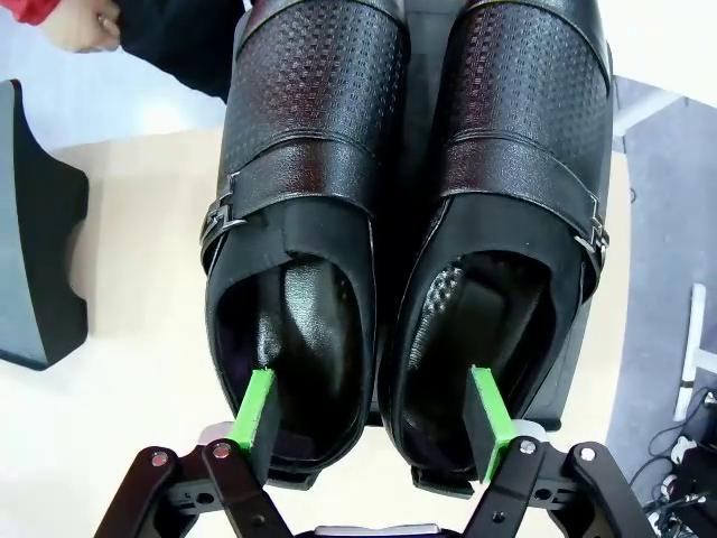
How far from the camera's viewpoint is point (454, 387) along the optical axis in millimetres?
150

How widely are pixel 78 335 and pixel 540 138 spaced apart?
397 millimetres

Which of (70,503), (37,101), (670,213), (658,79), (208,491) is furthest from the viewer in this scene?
(37,101)

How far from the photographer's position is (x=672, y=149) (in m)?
1.073

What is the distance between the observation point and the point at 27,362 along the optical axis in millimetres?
276

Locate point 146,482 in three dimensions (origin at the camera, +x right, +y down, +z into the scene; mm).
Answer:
(-57, 55, 88)

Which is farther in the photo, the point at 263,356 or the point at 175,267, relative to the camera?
the point at 175,267

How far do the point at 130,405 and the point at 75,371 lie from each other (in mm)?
77

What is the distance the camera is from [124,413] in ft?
1.087

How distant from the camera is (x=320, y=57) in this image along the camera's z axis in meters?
0.145

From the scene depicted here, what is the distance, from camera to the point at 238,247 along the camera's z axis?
0.449 feet

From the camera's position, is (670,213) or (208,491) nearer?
(208,491)

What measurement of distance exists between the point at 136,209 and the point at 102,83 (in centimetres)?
134.7

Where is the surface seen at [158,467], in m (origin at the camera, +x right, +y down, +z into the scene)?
(-0.055, 0.053, 0.094)

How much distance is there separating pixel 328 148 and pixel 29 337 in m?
0.319

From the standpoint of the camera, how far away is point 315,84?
14.5 centimetres

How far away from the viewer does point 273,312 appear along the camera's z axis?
0.150 meters

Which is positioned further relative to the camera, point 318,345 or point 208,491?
point 318,345

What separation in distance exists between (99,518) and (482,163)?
516mm

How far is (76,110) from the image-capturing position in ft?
4.003

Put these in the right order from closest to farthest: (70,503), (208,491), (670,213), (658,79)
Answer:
(208,491)
(658,79)
(70,503)
(670,213)

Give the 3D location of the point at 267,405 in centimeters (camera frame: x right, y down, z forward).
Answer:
(-3.0, 4.2, 12.7)

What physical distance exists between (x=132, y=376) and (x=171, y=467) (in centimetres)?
28.5
